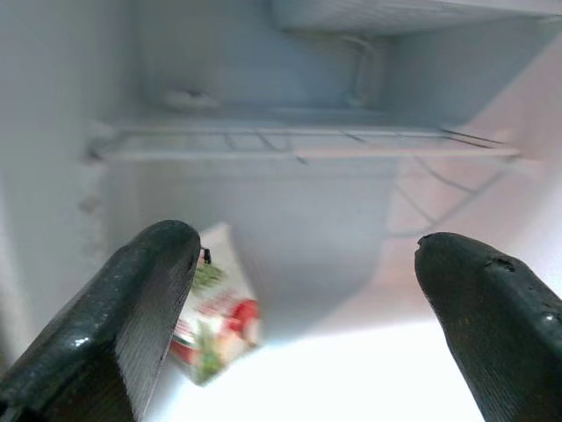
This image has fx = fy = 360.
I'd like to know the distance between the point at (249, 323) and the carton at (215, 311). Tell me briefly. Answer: Best guess: 40mm.
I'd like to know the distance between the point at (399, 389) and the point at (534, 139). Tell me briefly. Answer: Best guess: 239mm.
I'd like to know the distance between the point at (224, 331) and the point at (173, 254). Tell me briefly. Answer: Best guess: 236mm.
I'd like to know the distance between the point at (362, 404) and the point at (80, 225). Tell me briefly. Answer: Best guess: 247mm.
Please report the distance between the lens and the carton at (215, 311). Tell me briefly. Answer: Estimated at 294mm.
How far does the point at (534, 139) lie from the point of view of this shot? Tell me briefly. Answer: About 298mm.
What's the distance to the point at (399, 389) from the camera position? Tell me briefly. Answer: About 298mm.
